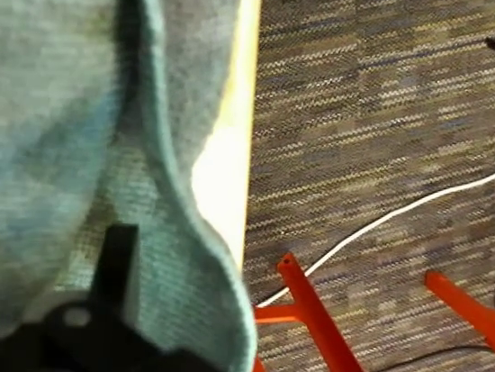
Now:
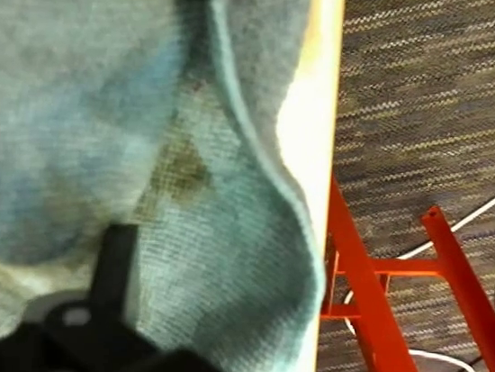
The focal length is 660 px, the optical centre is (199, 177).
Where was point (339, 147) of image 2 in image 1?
hidden
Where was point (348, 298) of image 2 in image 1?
hidden
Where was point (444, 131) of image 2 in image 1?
[292, 181]
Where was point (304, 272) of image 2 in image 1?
[242, 327]
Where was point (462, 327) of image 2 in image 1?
[319, 368]
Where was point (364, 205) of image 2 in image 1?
hidden
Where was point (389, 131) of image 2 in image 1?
hidden
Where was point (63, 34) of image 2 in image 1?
[7, 81]
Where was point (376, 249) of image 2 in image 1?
hidden
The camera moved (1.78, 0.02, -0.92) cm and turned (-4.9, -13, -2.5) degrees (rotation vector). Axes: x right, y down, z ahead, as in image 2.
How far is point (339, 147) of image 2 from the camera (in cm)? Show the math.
In image 1: hidden, so can't triangulate
Estimated depth ≈ 132.1 cm
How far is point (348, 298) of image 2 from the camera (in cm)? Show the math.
In image 1: hidden, so can't triangulate
Estimated depth ≈ 136.0 cm
